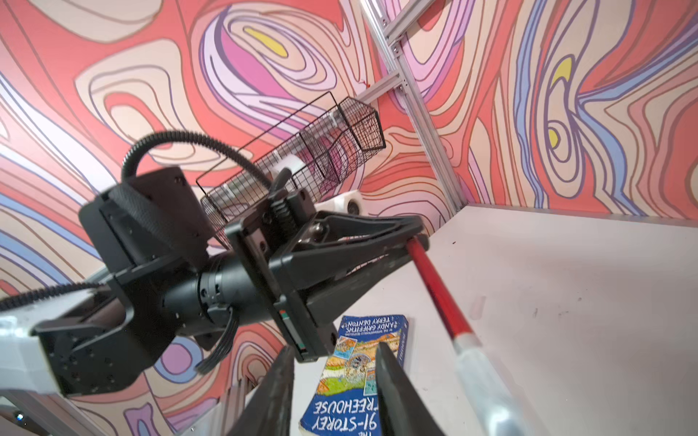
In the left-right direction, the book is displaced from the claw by 0.7 cm right.
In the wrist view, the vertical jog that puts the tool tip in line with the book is 30.2 cm down.
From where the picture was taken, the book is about 35.1 cm away.
